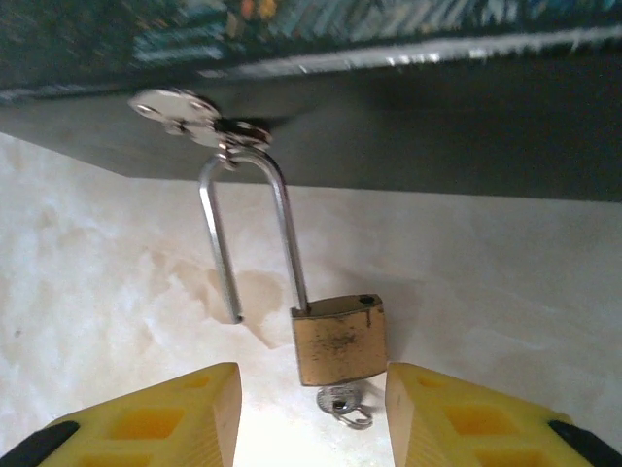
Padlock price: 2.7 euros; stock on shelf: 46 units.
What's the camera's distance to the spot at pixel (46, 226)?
227 mm
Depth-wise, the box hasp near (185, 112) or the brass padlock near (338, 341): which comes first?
the box hasp
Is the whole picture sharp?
No, it looks rather soft and grainy, with blur toward the upper left.
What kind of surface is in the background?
It is a pale cream surface with faint tan, marble-like patches.
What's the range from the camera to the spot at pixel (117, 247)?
199 mm
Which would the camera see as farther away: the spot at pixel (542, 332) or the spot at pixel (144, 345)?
the spot at pixel (144, 345)
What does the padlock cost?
The padlock costs 2.7 euros.
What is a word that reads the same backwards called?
A palindrome
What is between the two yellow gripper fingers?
A small key with a ring on it, sticking out of the bottom of a lock.
